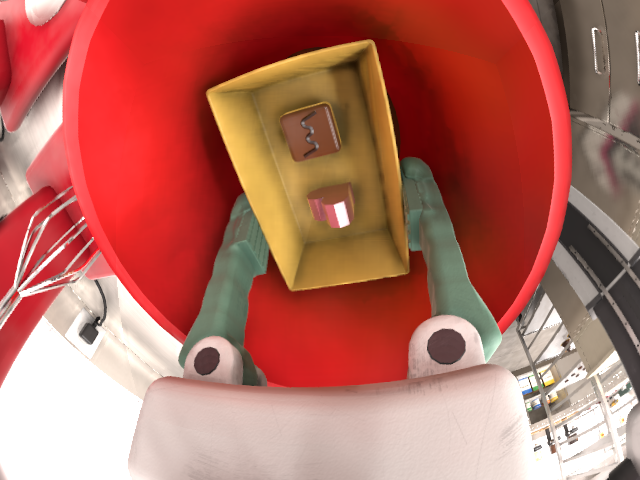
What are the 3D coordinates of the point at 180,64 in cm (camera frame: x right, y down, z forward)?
(-5.4, -6.7, 7.4)

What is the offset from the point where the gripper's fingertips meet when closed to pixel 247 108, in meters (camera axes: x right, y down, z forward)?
(-0.043, -0.045, -0.017)

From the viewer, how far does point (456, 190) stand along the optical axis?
0.375ft

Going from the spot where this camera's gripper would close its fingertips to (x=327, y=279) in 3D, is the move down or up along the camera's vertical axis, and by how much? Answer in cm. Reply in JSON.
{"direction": "down", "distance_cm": 4.4}

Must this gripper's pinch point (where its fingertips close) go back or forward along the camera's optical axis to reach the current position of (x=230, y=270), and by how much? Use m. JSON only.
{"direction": "back", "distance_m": 0.035}

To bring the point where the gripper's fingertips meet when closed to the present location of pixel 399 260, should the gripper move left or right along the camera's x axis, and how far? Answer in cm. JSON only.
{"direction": "right", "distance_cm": 4.0}

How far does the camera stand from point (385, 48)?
0.101 metres

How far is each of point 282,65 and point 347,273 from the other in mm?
111

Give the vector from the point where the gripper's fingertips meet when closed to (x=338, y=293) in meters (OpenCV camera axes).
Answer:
(0.007, 0.058, 0.040)

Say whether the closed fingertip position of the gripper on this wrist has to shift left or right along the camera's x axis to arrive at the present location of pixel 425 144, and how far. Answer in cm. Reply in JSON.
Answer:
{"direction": "right", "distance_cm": 5.7}

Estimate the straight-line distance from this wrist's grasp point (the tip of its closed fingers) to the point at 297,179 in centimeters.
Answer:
2.8

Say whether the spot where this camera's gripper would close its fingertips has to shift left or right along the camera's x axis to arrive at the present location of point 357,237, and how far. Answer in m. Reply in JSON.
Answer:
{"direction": "right", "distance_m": 0.019}

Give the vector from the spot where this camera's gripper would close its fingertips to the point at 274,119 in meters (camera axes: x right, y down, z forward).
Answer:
(-0.030, -0.044, -0.005)

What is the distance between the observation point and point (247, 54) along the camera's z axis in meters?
0.111

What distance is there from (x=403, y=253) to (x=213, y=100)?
0.388ft

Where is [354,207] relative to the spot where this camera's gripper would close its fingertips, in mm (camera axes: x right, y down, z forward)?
(15, 2, 24)

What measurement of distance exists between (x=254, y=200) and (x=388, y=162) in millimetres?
65

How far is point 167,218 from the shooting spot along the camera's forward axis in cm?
10.2

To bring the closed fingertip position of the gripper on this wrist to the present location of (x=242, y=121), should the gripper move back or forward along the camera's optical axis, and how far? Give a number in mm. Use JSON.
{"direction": "back", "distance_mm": 21}

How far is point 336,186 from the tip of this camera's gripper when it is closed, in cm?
1.4
